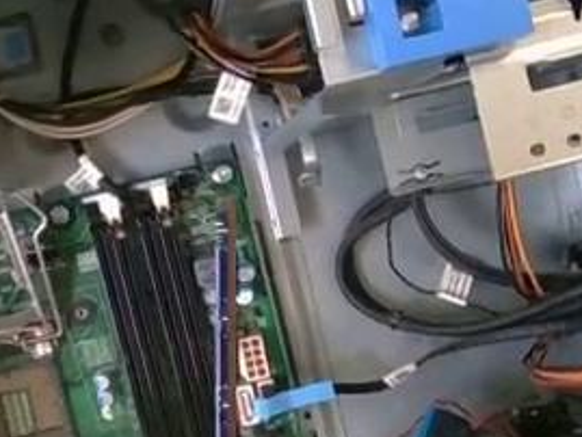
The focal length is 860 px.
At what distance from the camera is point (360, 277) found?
0.395 meters

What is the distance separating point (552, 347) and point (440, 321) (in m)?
0.054

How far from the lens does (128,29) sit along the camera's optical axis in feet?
1.233

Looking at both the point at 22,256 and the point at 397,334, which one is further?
the point at 397,334

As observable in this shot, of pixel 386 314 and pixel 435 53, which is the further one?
pixel 386 314

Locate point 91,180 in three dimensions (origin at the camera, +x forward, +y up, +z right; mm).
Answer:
(366, 17, -86)

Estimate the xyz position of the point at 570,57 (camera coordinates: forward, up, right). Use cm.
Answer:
(24.2, 4.2, 7.3)

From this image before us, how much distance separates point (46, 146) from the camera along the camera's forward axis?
368 millimetres

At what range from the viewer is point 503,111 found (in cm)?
23.8

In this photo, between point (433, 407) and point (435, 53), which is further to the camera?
point (433, 407)

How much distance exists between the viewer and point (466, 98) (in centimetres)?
34.4

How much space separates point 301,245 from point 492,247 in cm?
8.5

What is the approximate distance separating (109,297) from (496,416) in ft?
0.595

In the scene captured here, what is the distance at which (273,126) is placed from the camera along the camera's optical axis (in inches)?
15.00

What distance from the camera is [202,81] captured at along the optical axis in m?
0.368

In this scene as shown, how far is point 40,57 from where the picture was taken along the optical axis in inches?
14.52

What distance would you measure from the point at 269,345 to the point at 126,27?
0.501 ft
